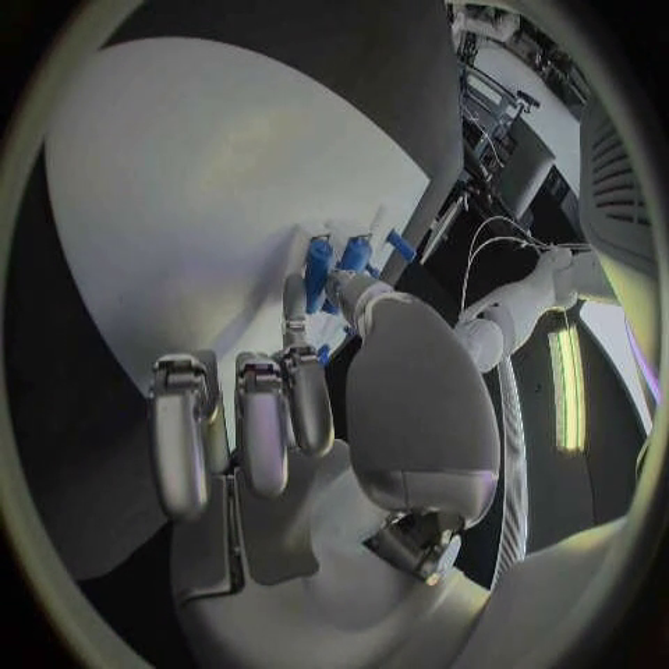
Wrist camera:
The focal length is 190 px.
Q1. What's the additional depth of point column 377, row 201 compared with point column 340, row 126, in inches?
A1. 3.2

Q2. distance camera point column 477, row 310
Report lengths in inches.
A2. 11.8

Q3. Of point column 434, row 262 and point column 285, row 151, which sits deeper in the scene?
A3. point column 434, row 262

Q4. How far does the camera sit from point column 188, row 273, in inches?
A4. 2.7

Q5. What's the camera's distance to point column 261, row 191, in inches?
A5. 2.9

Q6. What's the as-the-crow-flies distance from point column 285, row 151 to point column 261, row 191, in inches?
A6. 0.7

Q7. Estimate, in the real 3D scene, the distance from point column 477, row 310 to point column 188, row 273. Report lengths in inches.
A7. 16.6

